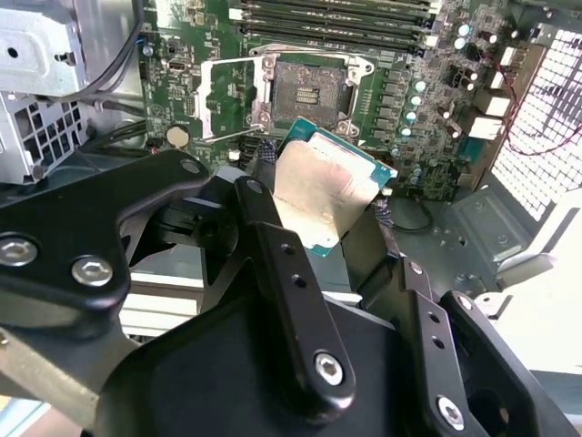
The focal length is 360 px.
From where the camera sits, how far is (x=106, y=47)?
306 mm

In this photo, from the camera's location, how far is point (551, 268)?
22.7 cm

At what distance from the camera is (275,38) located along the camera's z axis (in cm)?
28.4

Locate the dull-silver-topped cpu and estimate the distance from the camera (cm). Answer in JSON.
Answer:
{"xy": [320, 182], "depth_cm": 14.4}

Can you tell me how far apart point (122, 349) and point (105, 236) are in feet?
0.071

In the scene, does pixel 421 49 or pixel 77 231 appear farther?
pixel 421 49

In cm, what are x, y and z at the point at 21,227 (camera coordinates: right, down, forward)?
(-4.7, 0.2, 6.2)

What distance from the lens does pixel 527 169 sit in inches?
10.35

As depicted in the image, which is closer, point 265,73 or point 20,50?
point 20,50

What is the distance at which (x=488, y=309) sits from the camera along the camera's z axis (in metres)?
0.245

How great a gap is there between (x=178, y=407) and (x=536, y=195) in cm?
27.9

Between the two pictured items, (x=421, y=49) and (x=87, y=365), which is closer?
(x=87, y=365)

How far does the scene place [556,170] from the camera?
0.235 m

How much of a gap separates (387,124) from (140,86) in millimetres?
225

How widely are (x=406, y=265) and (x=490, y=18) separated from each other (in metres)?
0.256

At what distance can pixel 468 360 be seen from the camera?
0.323 feet

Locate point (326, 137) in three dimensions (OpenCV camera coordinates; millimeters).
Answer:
(14, -30, 137)

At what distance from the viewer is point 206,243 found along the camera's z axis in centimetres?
10.8
